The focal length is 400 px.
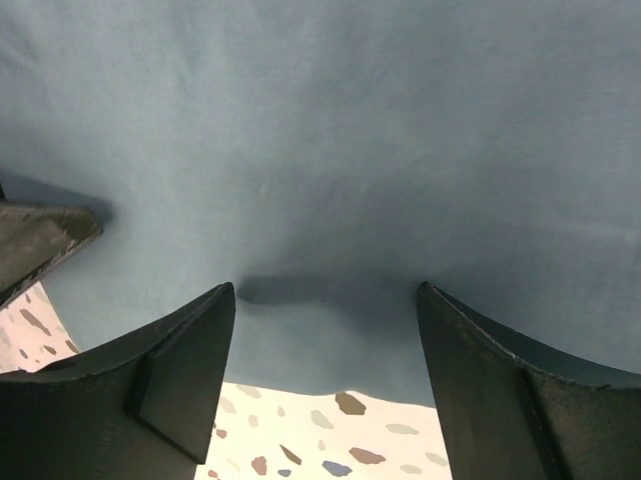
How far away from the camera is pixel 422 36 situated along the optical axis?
0.12 metres

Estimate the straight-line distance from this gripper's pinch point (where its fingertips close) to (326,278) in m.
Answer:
0.01

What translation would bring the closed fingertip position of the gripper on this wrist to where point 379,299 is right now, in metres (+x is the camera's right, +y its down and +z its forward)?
(0.022, 0.003, 0.008)

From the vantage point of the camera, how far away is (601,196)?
0.386 feet

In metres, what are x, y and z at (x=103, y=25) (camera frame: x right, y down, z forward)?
(-0.089, -0.087, 0.153)

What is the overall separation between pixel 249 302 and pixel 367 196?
74mm

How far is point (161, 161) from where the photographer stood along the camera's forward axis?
0.17m

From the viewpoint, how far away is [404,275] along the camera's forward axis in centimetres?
14.9

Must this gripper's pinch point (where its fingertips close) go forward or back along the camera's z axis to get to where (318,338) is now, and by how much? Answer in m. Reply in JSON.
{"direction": "forward", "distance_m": 0.027}

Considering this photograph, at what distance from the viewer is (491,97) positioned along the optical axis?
0.12 metres

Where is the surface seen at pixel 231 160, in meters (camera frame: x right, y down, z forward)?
(-0.038, -0.034, 0.154)

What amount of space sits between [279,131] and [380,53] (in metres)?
0.04

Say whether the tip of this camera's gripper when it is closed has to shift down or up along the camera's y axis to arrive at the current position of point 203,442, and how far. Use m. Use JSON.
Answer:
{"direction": "down", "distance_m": 0.039}

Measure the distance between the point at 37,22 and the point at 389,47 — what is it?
149mm

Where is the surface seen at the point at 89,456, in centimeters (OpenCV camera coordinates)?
(-3.9, 3.4, 6.3)

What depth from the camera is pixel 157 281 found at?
0.19 meters

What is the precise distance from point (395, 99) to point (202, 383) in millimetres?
104

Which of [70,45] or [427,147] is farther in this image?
[70,45]

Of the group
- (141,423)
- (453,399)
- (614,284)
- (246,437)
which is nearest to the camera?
(141,423)

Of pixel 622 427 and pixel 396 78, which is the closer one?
pixel 622 427

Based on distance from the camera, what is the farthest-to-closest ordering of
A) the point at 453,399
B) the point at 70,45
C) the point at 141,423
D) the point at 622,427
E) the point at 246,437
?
the point at 246,437 → the point at 70,45 → the point at 453,399 → the point at 141,423 → the point at 622,427

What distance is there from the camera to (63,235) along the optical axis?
157mm

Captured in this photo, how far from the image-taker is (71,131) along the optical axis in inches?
6.90

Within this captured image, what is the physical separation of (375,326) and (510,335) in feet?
0.25

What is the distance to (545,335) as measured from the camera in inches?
5.53

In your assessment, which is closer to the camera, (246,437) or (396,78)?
(396,78)

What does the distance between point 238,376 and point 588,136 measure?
18.6cm
